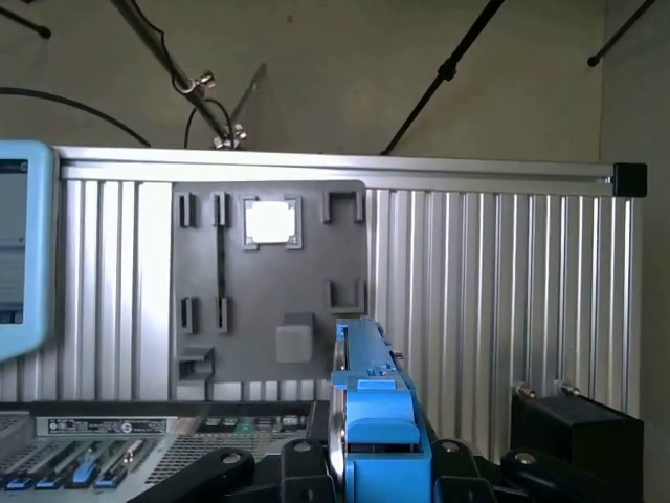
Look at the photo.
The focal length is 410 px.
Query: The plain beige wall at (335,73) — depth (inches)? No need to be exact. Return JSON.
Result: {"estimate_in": 51}
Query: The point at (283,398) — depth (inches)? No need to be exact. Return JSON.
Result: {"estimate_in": 18}
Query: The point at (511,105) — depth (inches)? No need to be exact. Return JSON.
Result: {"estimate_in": 52}
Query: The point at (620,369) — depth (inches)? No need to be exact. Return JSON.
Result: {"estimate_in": 19}
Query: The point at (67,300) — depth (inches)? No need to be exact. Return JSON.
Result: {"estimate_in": 17}
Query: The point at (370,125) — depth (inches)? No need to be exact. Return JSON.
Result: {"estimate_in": 51}
